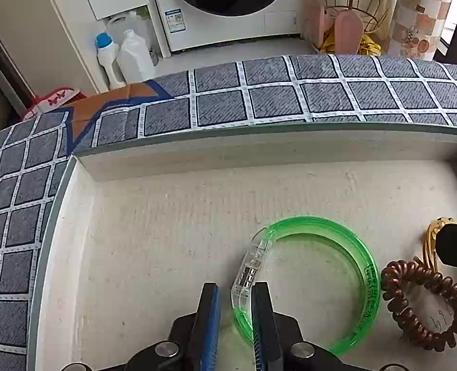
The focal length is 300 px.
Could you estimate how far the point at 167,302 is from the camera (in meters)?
0.155

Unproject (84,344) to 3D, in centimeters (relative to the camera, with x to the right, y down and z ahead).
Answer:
(-8.7, 9.2, 14.6)

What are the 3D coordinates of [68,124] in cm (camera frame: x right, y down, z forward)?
(-15.0, -6.0, 25.0)

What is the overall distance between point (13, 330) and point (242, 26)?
1287 millimetres

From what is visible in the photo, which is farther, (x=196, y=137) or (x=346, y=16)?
(x=346, y=16)

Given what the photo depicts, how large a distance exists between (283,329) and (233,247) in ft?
0.273

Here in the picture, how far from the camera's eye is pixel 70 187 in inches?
7.03

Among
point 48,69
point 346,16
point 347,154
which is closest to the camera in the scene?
point 347,154

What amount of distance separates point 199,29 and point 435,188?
1.217 metres

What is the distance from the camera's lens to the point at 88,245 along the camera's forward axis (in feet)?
0.597

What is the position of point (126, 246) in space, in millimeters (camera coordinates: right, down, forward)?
(-64, 37, 178)

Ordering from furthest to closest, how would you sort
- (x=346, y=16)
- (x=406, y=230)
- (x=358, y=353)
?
(x=346, y=16)
(x=406, y=230)
(x=358, y=353)

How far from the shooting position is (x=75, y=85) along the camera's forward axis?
0.956 metres

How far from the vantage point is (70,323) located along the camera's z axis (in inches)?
6.00

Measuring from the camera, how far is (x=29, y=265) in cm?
18.2

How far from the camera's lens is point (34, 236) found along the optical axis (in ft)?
0.640

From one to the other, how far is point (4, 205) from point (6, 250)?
0.048 m

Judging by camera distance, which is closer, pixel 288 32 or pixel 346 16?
pixel 346 16

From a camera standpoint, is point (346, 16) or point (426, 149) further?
point (346, 16)

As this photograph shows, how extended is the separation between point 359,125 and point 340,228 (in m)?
0.066

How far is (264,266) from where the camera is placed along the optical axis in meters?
0.159

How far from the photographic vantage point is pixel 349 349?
0.389 feet

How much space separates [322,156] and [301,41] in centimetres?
123.9
